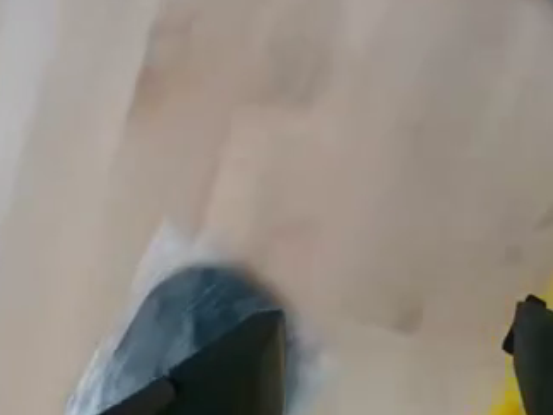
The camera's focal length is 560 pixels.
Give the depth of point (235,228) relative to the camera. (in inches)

8.7 inches

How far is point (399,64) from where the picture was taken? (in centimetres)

19.8 centimetres

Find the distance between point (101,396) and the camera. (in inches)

9.2 inches

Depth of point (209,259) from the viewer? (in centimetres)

22.5 centimetres

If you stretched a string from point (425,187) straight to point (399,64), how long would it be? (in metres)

0.046 metres

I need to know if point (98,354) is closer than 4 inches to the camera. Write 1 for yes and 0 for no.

0

